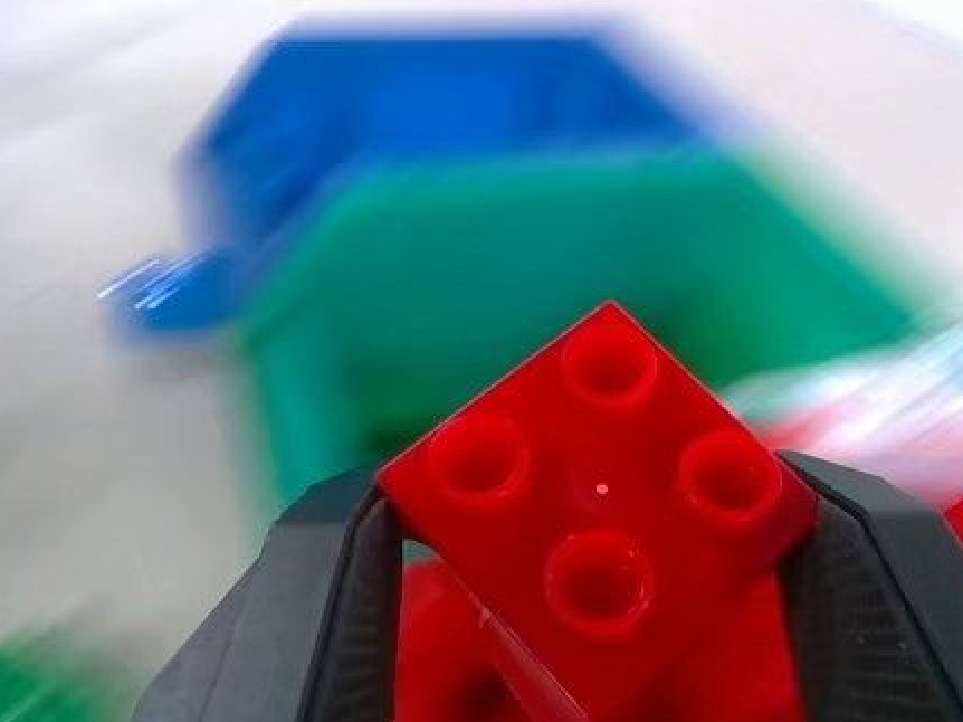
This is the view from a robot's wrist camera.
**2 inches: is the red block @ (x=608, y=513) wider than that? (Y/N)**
N

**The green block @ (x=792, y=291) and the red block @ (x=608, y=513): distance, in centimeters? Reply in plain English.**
The red block @ (x=608, y=513) lies at a distance from the green block @ (x=792, y=291) of about 20.6 centimeters.

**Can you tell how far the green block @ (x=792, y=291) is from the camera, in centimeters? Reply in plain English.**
The camera sees the green block @ (x=792, y=291) at a depth of 27.2 centimeters.

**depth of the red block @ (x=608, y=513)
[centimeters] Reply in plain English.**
The z-distance from the camera to the red block @ (x=608, y=513) is 8.4 centimeters.

